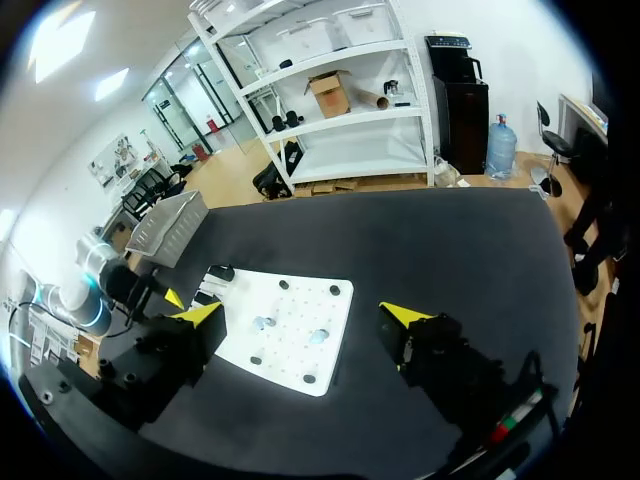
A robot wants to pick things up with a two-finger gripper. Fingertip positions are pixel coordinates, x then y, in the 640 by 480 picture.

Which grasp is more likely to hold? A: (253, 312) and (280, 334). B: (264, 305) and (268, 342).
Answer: B

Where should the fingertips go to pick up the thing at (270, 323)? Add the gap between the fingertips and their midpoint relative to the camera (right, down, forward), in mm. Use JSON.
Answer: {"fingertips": [[264, 312], [267, 333]], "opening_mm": 34, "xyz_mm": [-60, 127, 278]}

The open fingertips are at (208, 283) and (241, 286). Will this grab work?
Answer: No

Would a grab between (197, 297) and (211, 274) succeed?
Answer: No

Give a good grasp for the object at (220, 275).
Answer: [[224, 293], [227, 261]]

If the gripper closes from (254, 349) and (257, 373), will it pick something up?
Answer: Yes

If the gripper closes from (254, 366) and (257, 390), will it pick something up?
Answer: No

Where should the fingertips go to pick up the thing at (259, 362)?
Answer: [[256, 371], [259, 351]]

